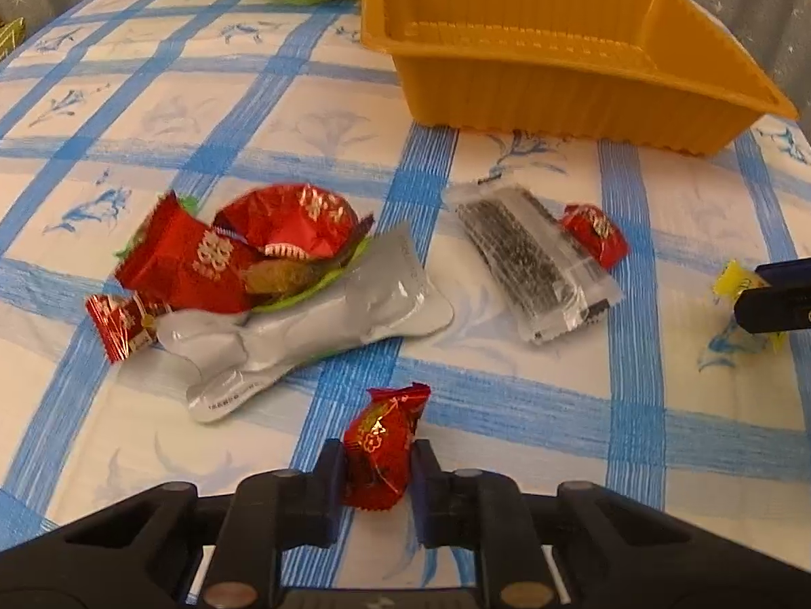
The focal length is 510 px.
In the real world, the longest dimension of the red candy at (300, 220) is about 5.8cm.
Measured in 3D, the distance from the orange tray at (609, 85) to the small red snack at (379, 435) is 22.4cm.
